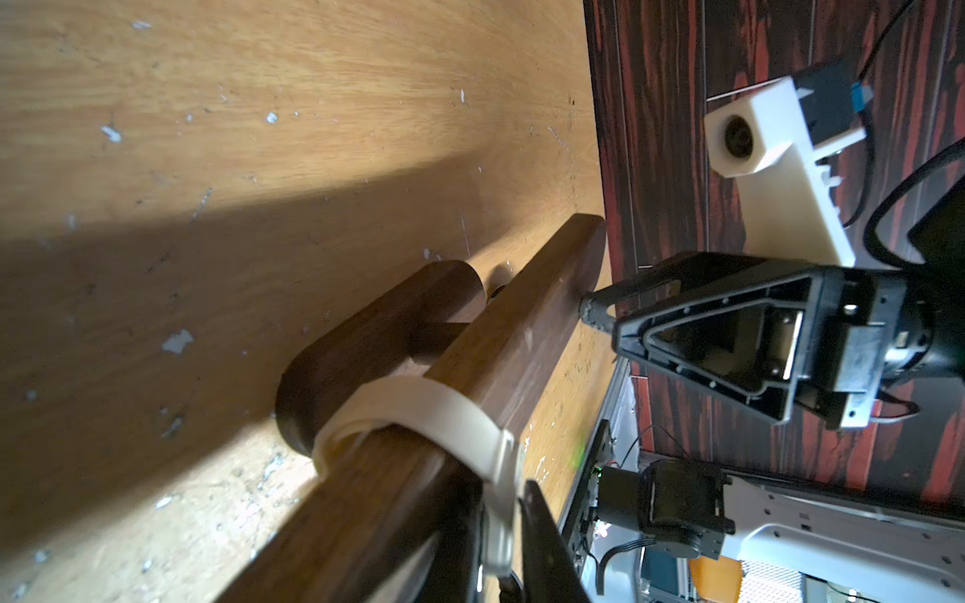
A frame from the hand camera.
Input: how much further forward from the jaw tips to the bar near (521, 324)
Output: roughly 4.1 cm
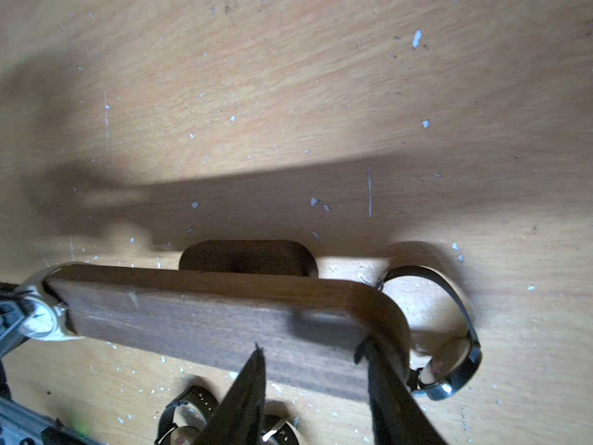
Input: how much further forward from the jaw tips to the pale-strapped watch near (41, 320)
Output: roughly 6.1 cm
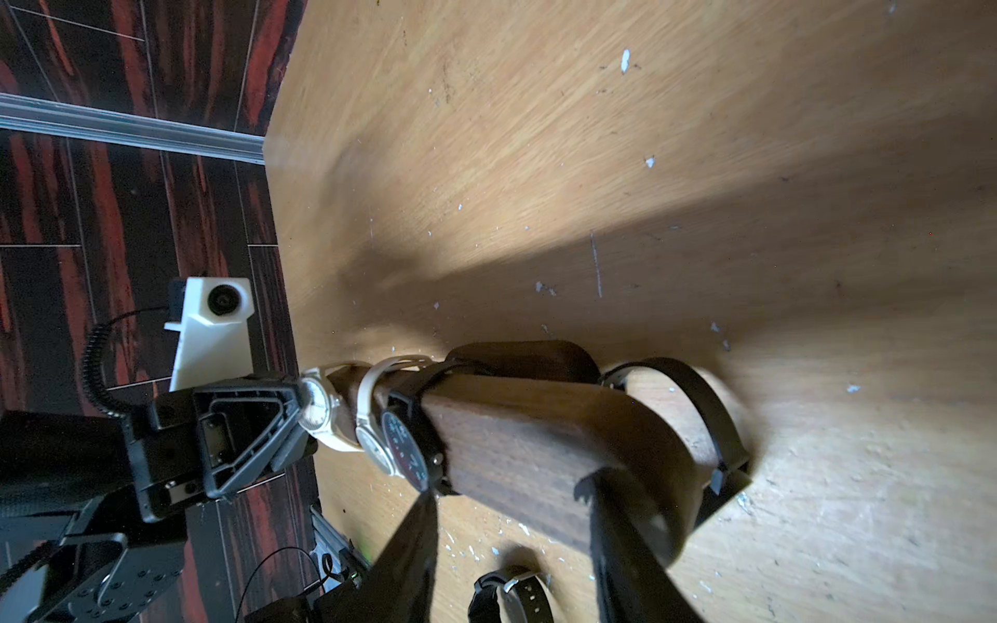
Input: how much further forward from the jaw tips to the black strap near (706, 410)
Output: roughly 3.8 cm
